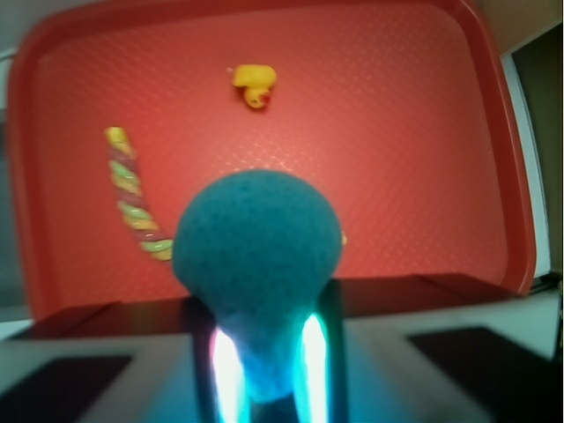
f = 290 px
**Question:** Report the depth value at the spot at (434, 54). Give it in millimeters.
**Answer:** 235 millimeters.

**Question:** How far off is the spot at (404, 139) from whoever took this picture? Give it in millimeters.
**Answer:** 232 millimeters.

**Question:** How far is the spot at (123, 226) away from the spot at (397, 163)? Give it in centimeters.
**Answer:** 21.9 centimeters.

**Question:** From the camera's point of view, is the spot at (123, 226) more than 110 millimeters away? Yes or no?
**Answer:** Yes.

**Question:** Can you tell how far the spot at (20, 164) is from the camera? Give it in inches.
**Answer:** 8.0 inches.

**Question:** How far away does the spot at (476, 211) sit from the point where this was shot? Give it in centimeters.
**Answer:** 23.6 centimeters.

